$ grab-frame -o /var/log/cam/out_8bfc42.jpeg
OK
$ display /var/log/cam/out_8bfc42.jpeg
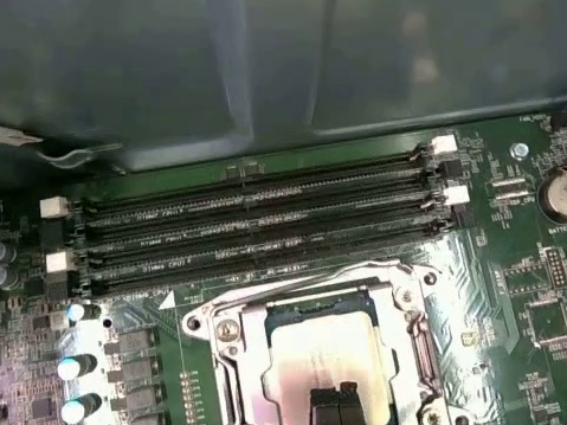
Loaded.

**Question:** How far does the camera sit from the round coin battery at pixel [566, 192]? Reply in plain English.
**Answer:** Looks like 18.9 cm.

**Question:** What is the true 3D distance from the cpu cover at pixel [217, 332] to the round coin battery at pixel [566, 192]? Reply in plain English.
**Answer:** Approximately 15.3 cm.

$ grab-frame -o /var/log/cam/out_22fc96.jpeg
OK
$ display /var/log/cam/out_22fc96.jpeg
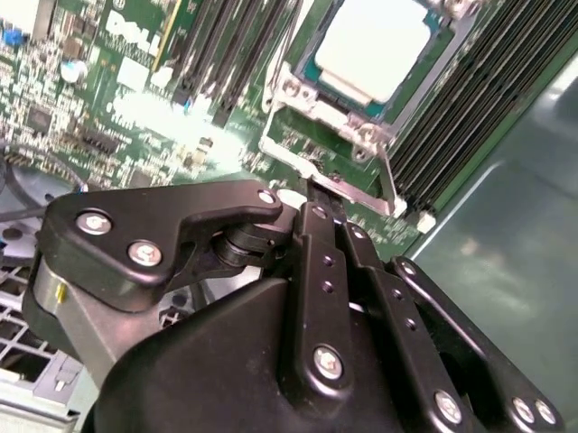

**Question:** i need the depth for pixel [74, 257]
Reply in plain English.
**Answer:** Close to 6.6 cm.

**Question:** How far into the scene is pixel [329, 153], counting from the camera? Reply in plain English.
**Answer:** Close to 19.7 cm.

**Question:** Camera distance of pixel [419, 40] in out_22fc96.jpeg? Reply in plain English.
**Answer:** Approximately 16.4 cm.

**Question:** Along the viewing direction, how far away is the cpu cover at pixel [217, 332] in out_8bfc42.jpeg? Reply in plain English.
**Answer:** Depth: 17.5 cm.

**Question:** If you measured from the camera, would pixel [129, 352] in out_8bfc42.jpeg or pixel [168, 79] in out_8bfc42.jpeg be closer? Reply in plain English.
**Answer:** That's pixel [168, 79] in out_8bfc42.jpeg.

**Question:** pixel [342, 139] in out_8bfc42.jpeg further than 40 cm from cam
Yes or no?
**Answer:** no

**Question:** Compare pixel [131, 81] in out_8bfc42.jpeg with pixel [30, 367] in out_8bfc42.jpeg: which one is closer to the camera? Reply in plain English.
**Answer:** Pixel [131, 81] in out_8bfc42.jpeg.

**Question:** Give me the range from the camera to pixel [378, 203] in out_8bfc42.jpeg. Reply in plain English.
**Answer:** Estimated at 18.9 cm.

